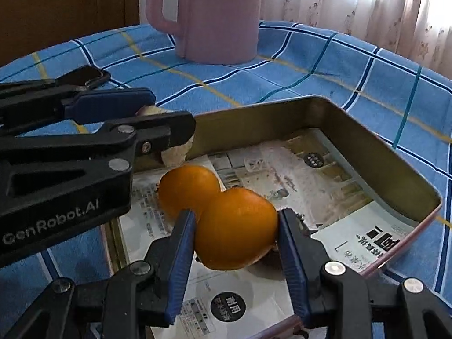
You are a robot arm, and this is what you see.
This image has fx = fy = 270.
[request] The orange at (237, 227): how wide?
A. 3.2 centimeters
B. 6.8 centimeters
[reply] A.
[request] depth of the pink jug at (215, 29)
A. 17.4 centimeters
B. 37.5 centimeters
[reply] B.
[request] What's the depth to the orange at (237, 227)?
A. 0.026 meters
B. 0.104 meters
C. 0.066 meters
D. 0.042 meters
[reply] B.
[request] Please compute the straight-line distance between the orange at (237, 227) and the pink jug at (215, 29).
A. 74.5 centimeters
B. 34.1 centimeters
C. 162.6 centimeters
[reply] B.
